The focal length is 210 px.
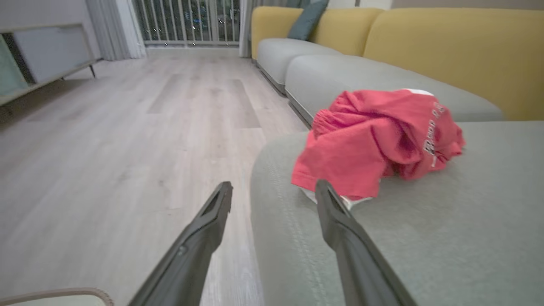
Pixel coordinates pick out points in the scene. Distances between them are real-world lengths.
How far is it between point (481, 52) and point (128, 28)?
3965 mm

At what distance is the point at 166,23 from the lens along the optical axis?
3.55 meters

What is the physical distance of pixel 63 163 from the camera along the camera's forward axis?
3.138ft

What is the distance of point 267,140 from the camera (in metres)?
1.20

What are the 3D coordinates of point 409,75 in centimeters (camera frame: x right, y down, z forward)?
(67.5, -38.7, 102.6)

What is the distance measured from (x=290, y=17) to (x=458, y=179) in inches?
118.15

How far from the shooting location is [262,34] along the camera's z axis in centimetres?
283.3

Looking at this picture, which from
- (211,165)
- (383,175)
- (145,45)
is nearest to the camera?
(383,175)

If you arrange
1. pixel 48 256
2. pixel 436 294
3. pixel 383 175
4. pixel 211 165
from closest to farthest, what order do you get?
pixel 436 294 → pixel 383 175 → pixel 48 256 → pixel 211 165

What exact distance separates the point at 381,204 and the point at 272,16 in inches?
120.28

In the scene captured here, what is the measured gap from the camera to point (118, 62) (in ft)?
10.09

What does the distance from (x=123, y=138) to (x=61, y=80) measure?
1.93 meters

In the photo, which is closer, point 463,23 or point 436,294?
point 436,294

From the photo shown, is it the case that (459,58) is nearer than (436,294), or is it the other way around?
(436,294)

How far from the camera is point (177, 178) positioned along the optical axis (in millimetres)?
898

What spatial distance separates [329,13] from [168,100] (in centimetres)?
186.5

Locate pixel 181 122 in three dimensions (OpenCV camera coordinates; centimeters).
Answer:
(-59.0, -20.6, 138.5)

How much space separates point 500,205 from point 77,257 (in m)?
0.95

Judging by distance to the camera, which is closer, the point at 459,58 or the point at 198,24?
the point at 459,58

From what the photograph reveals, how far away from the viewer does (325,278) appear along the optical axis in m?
0.22

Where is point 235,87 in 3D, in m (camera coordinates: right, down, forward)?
(-0.356, -0.657, 2.109)

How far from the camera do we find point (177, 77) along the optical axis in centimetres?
240.3

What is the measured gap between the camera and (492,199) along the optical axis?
0.981ft
